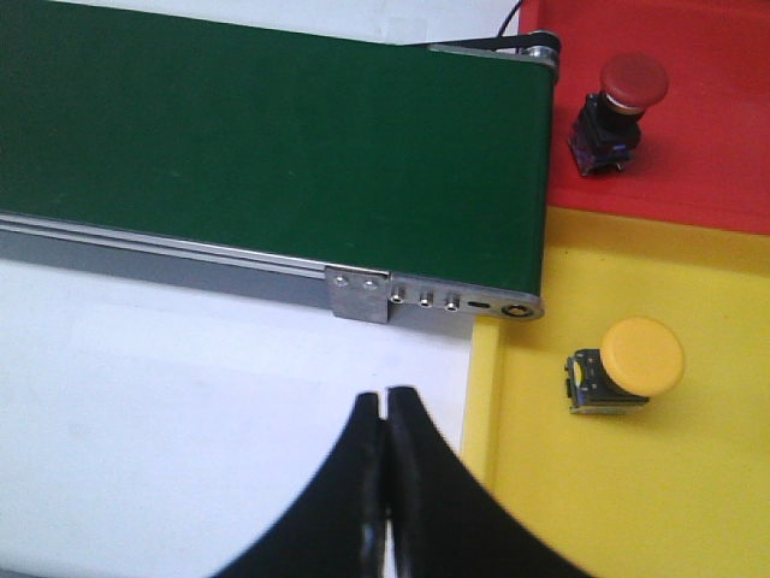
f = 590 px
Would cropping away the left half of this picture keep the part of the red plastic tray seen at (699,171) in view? Yes
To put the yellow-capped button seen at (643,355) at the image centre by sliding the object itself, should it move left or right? Left
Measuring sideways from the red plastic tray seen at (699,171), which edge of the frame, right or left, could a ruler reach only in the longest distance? Left
